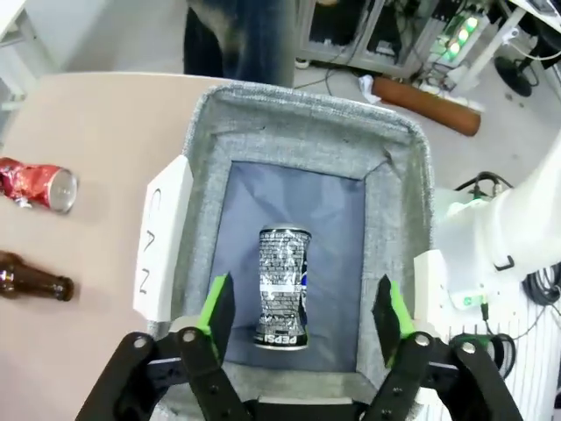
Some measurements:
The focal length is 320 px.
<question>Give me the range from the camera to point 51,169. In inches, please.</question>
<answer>11.4</answer>
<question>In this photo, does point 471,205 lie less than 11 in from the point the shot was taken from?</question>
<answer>nope</answer>
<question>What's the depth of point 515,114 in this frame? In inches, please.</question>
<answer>60.7</answer>
